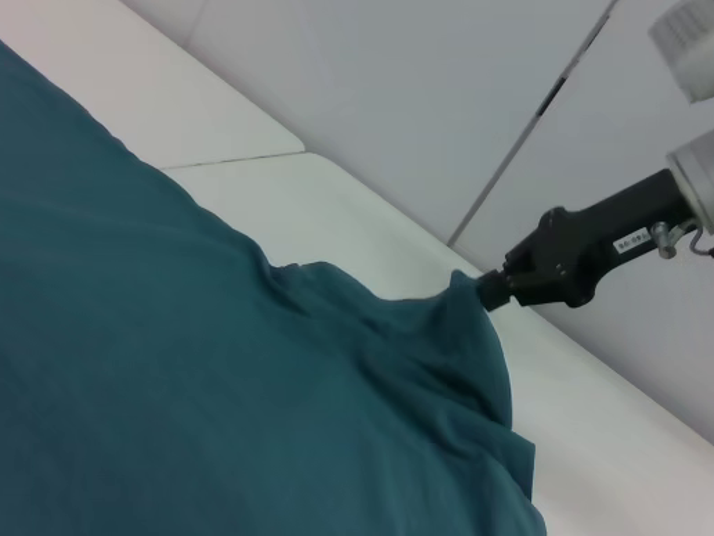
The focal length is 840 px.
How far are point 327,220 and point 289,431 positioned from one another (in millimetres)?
322

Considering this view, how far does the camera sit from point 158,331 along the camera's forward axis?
0.48 meters

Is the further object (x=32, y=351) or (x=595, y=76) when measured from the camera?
(x=595, y=76)

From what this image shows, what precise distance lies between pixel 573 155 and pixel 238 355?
0.45m

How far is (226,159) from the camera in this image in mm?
749

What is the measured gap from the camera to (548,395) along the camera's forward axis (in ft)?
2.29

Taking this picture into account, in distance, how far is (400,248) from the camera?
2.624 feet

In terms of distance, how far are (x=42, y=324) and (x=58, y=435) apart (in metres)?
0.08

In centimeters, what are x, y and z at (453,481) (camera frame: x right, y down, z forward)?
(5.7, 12.7, 50.6)

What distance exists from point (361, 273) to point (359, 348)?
144 millimetres

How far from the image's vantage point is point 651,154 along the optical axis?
79.1 cm

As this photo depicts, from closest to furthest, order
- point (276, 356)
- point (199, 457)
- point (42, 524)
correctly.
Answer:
1. point (42, 524)
2. point (199, 457)
3. point (276, 356)

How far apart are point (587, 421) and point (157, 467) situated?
413mm

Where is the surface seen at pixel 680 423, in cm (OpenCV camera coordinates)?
(30.2, 14.5, 80.3)

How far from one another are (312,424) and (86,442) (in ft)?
0.46

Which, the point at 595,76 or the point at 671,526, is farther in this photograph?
the point at 595,76

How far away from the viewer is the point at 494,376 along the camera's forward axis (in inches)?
22.37

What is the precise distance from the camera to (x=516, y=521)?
496mm

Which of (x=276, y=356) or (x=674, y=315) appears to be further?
(x=674, y=315)

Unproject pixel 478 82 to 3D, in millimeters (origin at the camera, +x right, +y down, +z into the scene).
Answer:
(120, -185, 838)

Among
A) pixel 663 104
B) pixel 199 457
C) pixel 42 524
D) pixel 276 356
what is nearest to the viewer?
pixel 42 524

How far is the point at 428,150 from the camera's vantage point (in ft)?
2.86

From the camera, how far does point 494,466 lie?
522 millimetres
